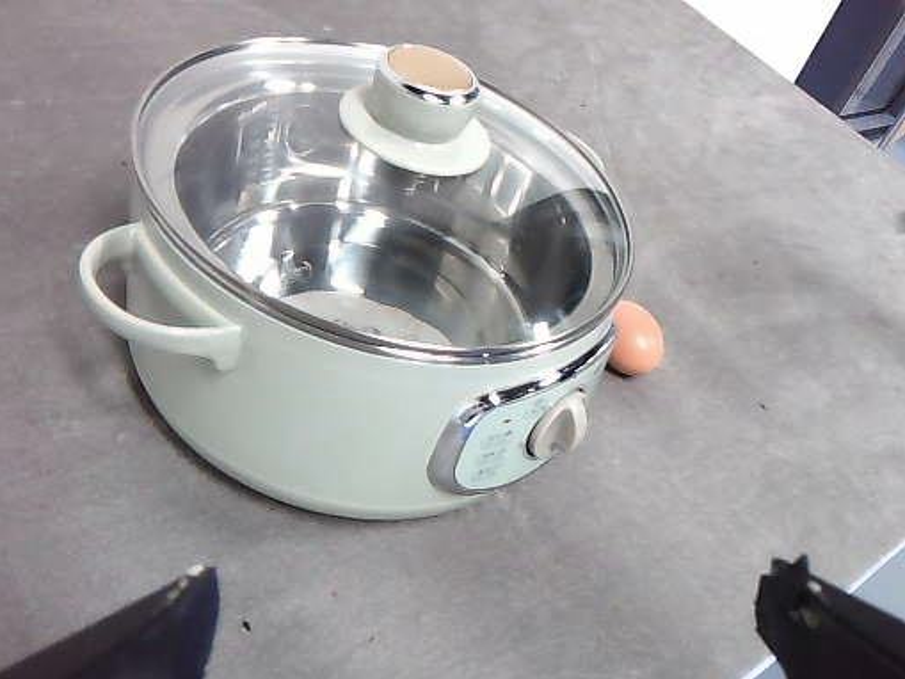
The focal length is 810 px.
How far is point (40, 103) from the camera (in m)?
0.559
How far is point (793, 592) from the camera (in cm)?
12.1
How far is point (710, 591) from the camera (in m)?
0.465
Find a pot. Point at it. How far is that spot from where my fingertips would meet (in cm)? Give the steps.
Where the fingertips would meet: pixel (492, 590), depth ≈ 13.3 cm
Pot: pixel (338, 374), depth ≈ 32.5 cm
Forward = object depth − fingertip depth = 32.5 − 13.3 = 19.2 cm
Right of the fingertips ≈ -6.2 cm
Down from the fingertips ≈ -4.8 cm
Total distance = √(forward² + right² + down²) = √(19.2² + (-6.2)² + (-4.8)²) = 20.7 cm
